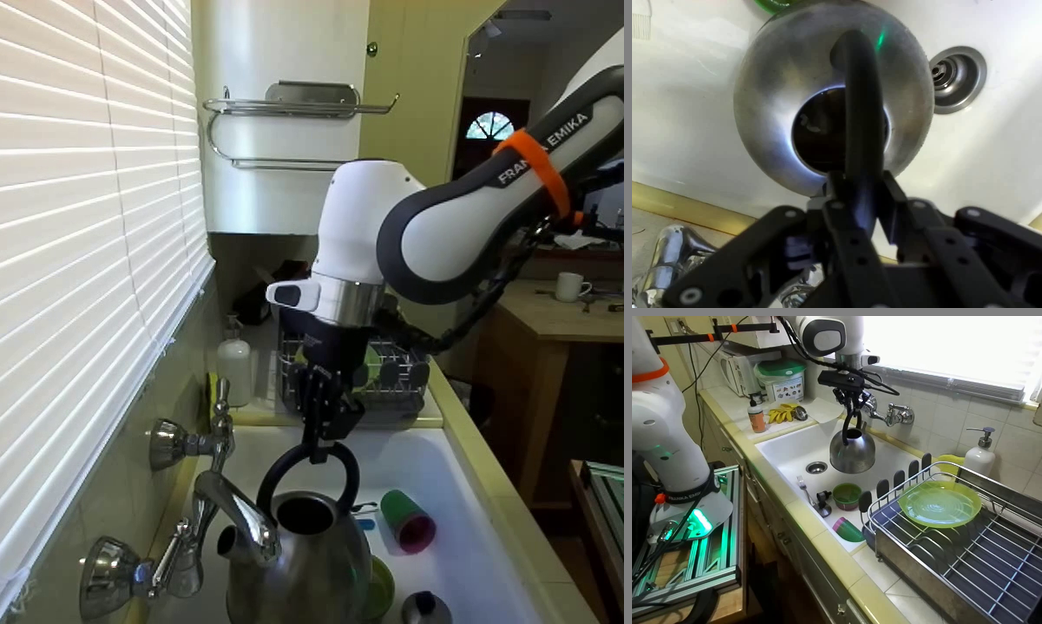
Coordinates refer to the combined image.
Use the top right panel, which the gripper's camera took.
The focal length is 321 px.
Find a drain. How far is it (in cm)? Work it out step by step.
Pixel: (960, 81)
Opposite edges: (955, 46), (962, 108)
Apparent size = √((962 - 955)² + (108 - 46)²) = 62 px
Physical size ≈ 10.2 cm
Distance = focal length · physical size / apparent size = 321 · 10.2 / 62 = 52.8 cm
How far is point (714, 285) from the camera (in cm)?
8.5
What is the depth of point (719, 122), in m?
0.50
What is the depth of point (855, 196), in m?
0.14
